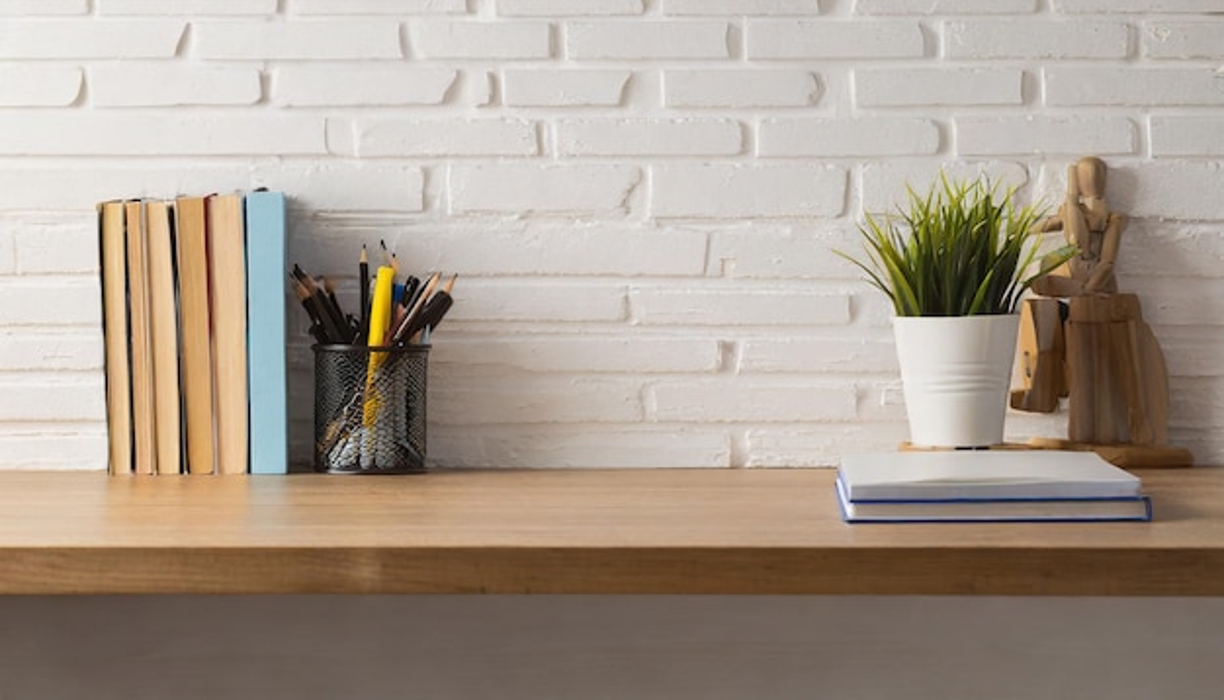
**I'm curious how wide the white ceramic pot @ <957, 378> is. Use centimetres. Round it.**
10 cm.

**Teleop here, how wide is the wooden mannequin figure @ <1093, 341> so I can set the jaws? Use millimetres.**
99 mm.

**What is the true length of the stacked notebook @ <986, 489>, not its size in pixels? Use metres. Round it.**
0.21 m.

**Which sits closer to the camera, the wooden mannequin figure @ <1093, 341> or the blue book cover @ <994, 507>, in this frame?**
The blue book cover.

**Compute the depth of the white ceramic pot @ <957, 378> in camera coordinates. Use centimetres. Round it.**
169 cm.

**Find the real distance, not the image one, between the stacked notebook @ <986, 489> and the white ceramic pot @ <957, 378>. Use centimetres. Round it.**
21 cm.

